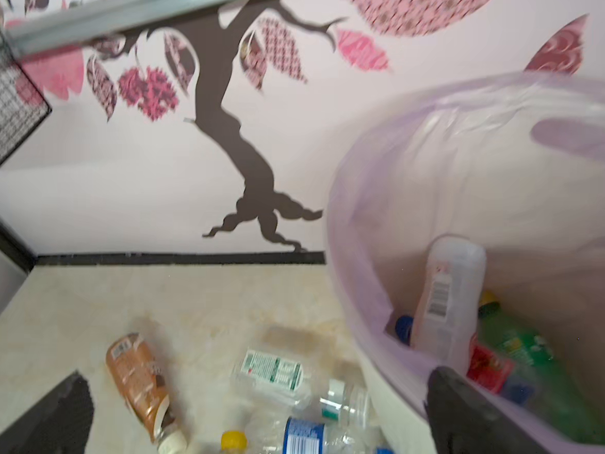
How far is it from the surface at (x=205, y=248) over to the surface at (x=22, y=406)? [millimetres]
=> ~364 mm
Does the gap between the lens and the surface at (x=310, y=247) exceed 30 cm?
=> Yes
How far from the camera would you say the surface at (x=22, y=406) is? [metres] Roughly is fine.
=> ~0.52 m
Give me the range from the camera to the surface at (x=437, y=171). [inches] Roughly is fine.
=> ~14 in
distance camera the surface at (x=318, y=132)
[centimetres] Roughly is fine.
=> ~48 cm
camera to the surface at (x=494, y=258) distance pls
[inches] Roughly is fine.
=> ~17 in
